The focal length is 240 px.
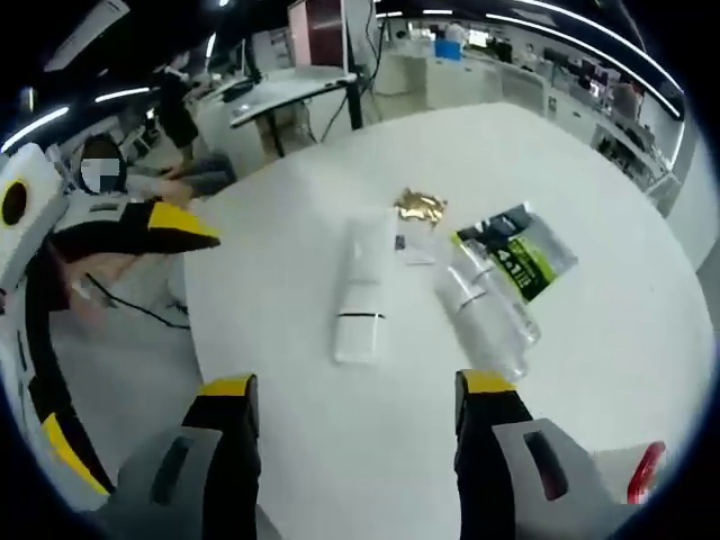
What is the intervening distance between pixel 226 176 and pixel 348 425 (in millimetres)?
1446

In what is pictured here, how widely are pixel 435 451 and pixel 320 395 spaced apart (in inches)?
4.39

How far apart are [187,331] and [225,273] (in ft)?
0.305

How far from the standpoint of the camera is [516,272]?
22.5 centimetres

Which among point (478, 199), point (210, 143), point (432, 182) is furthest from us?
point (210, 143)

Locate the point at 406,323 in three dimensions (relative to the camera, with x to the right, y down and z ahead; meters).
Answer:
(0.047, 0.048, 0.215)

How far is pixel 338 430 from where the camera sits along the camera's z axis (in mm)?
166

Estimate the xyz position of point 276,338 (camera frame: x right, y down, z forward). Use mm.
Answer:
(-79, 66, 221)

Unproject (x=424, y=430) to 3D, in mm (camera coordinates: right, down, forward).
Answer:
(56, 130, 158)

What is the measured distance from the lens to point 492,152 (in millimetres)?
382

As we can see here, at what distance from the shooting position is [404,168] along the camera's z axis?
362mm

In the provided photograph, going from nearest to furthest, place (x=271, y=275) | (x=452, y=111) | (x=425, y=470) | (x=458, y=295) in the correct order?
(x=425, y=470)
(x=458, y=295)
(x=271, y=275)
(x=452, y=111)

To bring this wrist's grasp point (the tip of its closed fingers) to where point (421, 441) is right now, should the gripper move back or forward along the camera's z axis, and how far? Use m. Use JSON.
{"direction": "forward", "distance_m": 0.025}

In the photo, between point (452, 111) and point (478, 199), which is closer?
point (478, 199)

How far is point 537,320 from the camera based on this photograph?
19.3cm

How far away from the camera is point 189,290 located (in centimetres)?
27.0

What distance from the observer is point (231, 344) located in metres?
0.220

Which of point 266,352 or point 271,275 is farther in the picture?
point 271,275

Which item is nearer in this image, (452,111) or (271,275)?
(271,275)

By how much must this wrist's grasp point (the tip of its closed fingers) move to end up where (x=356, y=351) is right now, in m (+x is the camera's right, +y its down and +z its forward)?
(-0.011, 0.011, 0.061)

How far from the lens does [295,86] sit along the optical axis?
0.395 m

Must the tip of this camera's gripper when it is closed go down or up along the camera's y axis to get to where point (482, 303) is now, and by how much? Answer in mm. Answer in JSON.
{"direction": "up", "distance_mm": 27}

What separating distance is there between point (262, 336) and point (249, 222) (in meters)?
0.189

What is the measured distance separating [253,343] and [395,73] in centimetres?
364.5

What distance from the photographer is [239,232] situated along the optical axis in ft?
1.054

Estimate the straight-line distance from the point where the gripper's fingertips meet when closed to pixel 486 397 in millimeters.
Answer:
68

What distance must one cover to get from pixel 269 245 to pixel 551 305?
35.1 centimetres
